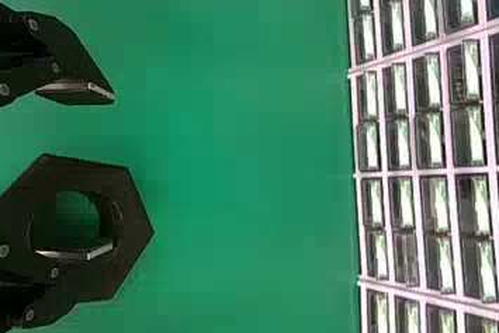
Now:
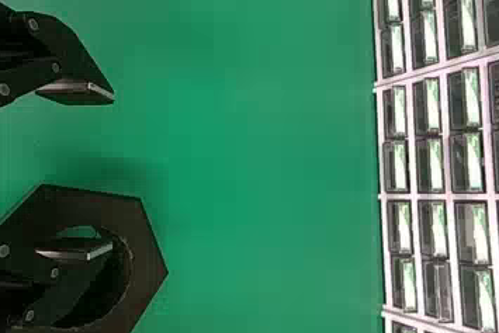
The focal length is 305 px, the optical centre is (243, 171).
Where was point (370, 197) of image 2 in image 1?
[345, 176]
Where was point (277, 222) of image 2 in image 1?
[256, 197]
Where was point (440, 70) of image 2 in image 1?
[406, 56]
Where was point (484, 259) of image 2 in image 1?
[444, 227]
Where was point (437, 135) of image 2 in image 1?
[404, 116]
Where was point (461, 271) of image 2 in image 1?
[426, 240]
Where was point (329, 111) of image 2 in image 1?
[304, 96]
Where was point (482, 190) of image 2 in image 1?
[443, 165]
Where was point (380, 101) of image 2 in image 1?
[354, 86]
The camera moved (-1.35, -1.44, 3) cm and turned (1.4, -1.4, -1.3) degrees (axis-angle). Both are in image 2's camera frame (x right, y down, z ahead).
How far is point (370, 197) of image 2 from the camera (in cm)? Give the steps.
Same point in image 1: (345, 176)
Lens distortion: small
Without the rotation = (345, 176) rotated by (-1.4, 1.4, 1.3) degrees = (353, 186)
Parallax in x = 353 − 370 = -17 px
Pixels from centre = 353 − 243 = 110 px
Depth = (focal length × move right − pixels from centre × move ahead) ÷ parallax = (305 × (-1.35) − 110 × 3) ÷ (-17) = (-411.75 − 330) ÷ (-17) = -741.75 ÷ (-17) = 43.6 cm
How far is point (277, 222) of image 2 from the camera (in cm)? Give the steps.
Same point in image 1: (256, 197)
Lens distortion: small
Without the rotation = (256, 197) rotated by (-1.4, 1.4, 1.3) degrees = (263, 205)
Parallax in y = 205 − 222 = -17 px
Pixels from centre = 205 − 171 = 34 px
Depth = (focal length × move down − pixels from centre × move ahead) ÷ parallax = (305 × (-1.44) − 34 × 3) ÷ (-17) = (-439.2 − 102) ÷ (-17) = -541.2 ÷ (-17) = 31.8 cm
